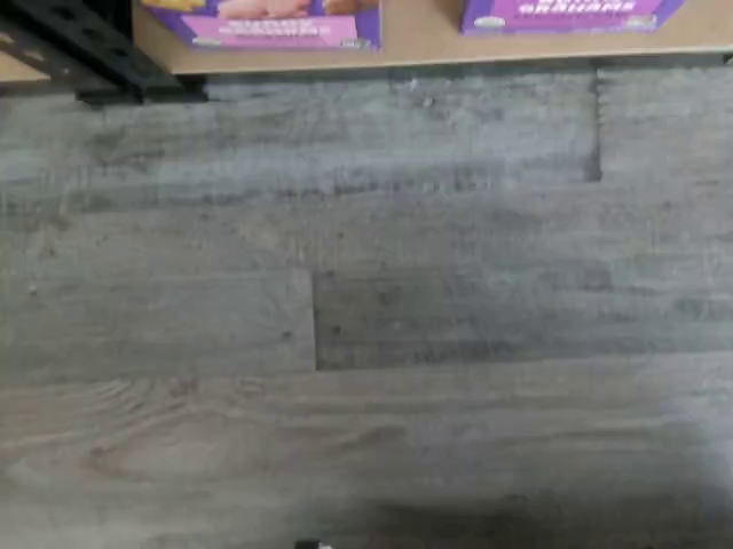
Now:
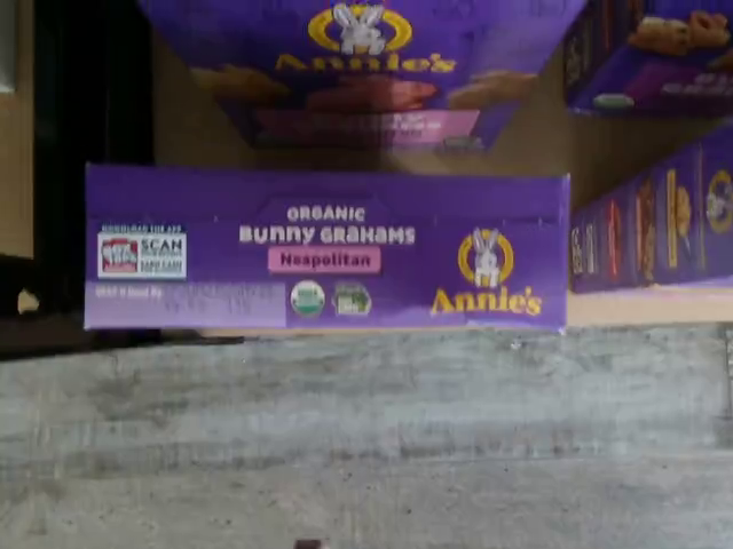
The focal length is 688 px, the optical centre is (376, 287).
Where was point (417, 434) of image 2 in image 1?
[348, 175]
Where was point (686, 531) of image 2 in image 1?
[558, 247]
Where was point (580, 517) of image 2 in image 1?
[475, 238]
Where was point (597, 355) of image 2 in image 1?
[492, 109]
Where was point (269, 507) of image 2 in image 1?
[231, 233]
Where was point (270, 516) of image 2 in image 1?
[232, 240]
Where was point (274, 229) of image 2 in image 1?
out of view
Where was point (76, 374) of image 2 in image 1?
[73, 130]
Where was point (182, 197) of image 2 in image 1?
out of view
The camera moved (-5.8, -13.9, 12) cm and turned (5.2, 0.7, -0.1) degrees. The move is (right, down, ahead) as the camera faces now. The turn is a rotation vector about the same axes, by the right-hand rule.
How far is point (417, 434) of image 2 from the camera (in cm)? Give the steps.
Match in image 1: (348, 175)
Lens distortion: small
Corrected for the turn = (348, 175) rotated by (-5.2, -0.7, 0.1) degrees = (340, 238)
Shift in y = 238 - 434 = -196 px
Pixels from centre = 238 - 287 = -49 px
Depth = (focal length * move down - pixels from centre * move ahead) / shift = (688 * (-13.9) - (-49) * 12) / (-196) = (-9563.2 - (-588)) / (-196) = -8975.2 / (-196) = 45.8 cm
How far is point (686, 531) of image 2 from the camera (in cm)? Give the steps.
Match in image 1: (558, 247)
Lens distortion: small
Corrected for the turn = (558, 247) rotated by (-5.2, -0.7, 0.1) degrees = (549, 310)
Shift in y = 310 - 531 = -221 px
Pixels from centre = 310 - 287 = 23 px
Depth = (focal length * move down - pixels from centre * move ahead) / shift = (688 * (-13.9) - 23 * 12) / (-221) = (-9563.2 - 276) / (-221) = -9839.2 / (-221) = 44.5 cm
